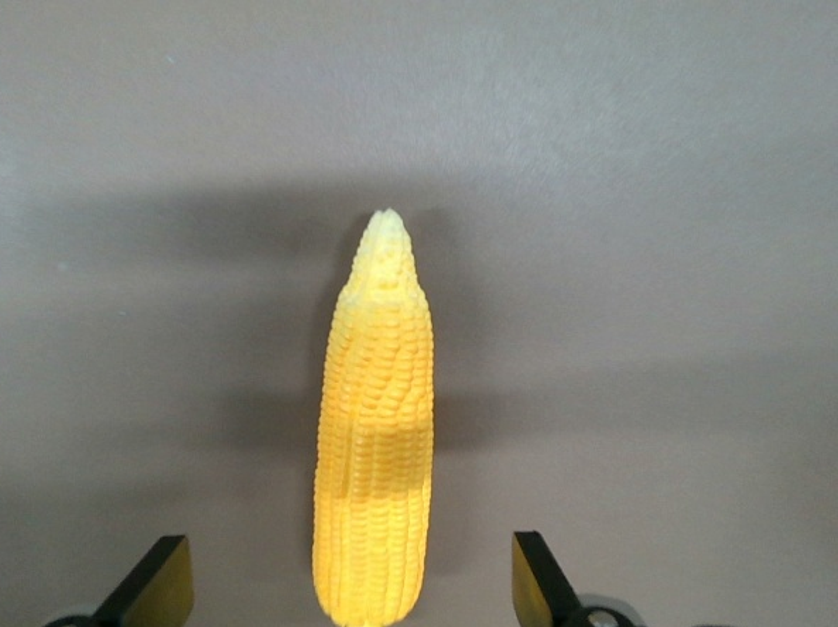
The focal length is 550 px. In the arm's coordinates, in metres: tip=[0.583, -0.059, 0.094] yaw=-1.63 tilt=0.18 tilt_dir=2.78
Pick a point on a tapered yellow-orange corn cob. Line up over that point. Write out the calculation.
Tapered yellow-orange corn cob: pixel (375, 441)
Spot straight below the gripper: (367, 454)
Offset right in the picture: about 0.004 m
Offset up in the picture: about 0.006 m
Picture right, in the arm's axes = (cos(yaw), sin(yaw)) = (cos(-1.63), sin(-1.63)) = (-0.059, -0.998)
Picture up, in the arm's axes = (-sin(yaw), cos(yaw)) = (0.998, -0.059)
Move = offset right * picture right + offset up * picture up = 0.004 * (-0.059, -0.998) + 0.006 * (0.998, -0.059) = (0.006, -0.004) m
New position = tip + move = (0.583, -0.059) + (0.006, -0.004) = (0.589, -0.063) m
Distance to move = sqrt(0.006^2 + (-0.004)^2) = 0.007 m
Lined up already (within 0.02 m)? 0.007 < 0.02, so yes
